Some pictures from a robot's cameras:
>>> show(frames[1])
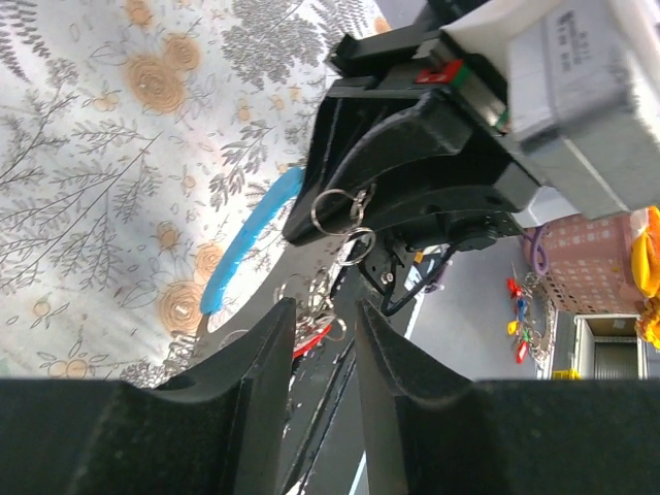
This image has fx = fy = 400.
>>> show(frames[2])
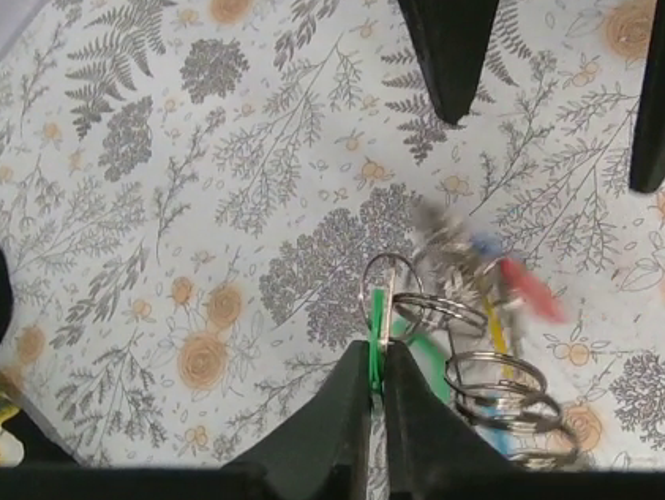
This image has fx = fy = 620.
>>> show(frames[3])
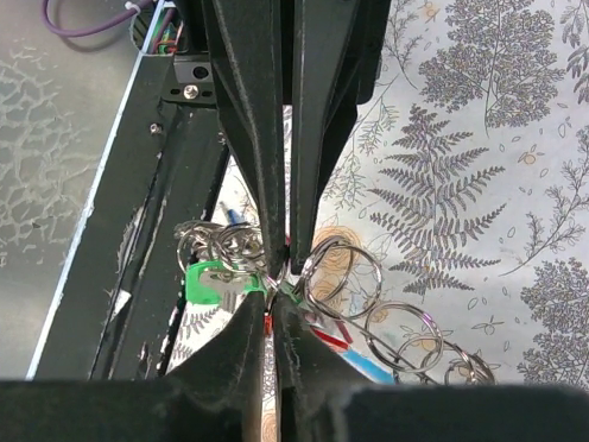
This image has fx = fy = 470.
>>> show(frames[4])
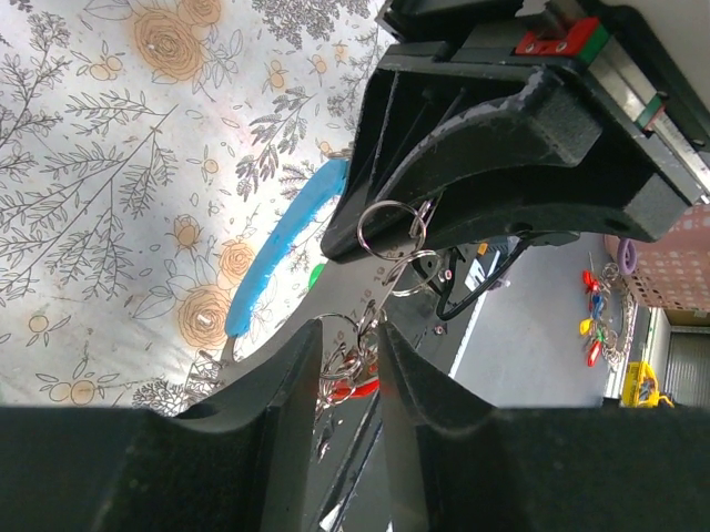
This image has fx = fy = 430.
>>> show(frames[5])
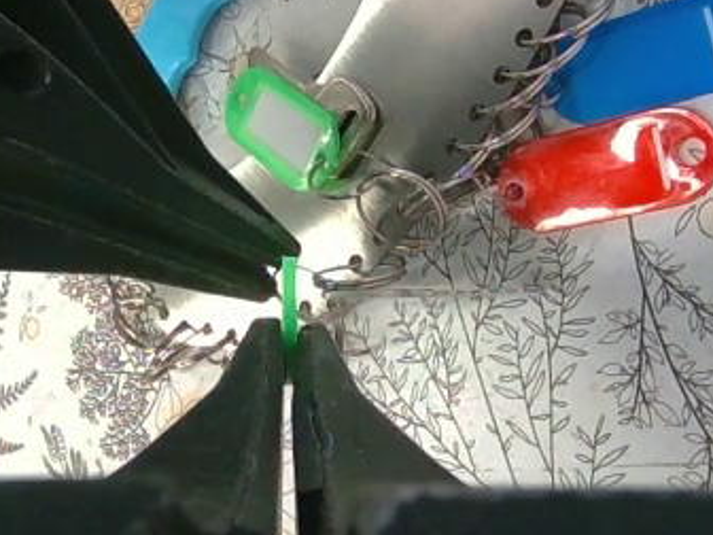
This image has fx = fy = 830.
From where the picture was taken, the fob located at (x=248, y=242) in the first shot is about 26.8 centimetres away.
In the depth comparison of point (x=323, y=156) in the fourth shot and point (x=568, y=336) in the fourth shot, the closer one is point (x=323, y=156) in the fourth shot.
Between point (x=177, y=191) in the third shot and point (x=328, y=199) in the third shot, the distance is 14.0 centimetres.
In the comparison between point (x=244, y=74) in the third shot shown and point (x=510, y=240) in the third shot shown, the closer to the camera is point (x=244, y=74) in the third shot shown.
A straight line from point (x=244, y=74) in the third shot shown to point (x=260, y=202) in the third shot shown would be 3.6 centimetres long.
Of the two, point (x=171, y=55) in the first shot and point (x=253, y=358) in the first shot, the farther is point (x=171, y=55) in the first shot.
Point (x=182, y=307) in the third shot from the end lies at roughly 38.9 centimetres from the camera.
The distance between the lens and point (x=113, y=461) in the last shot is 27.3 centimetres.
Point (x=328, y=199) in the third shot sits 38.8 centimetres from the camera.
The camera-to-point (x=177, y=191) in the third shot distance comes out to 42.4 centimetres.
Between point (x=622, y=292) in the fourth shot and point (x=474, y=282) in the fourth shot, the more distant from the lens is point (x=622, y=292) in the fourth shot.
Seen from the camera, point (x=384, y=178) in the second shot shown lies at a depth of 42.3 centimetres.
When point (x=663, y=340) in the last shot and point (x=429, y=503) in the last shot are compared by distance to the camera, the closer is point (x=429, y=503) in the last shot.
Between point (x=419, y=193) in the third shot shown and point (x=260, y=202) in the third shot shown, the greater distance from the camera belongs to point (x=419, y=193) in the third shot shown.
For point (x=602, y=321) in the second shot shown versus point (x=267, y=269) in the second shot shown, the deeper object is point (x=267, y=269) in the second shot shown.
